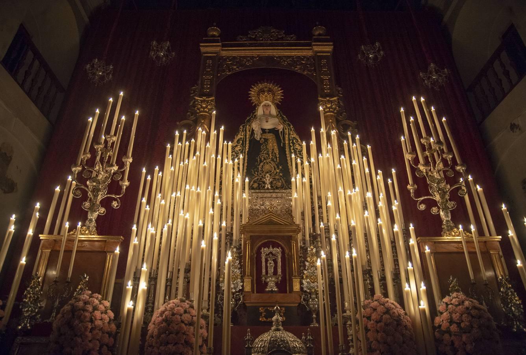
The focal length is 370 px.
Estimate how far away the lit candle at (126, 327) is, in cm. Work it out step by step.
Opposite edges: (131, 300), (122, 354)
Physical size ≈ 38.5 cm
Size in the image = √((131 - 122)² + (354 - 300)²) = 55 px
Distance = focal length · physical size / size in the image = 370 · 38.5 / 55 = 259.0 cm
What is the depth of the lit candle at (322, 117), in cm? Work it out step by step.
Opposite edges: (321, 106), (324, 131)
Physical size ≈ 30.4 cm
Size in the image = √((324 - 321)² + (131 - 106)²) = 25 px
Distance = focal length · physical size / size in the image = 370 · 30.4 / 25 = 449.9 cm
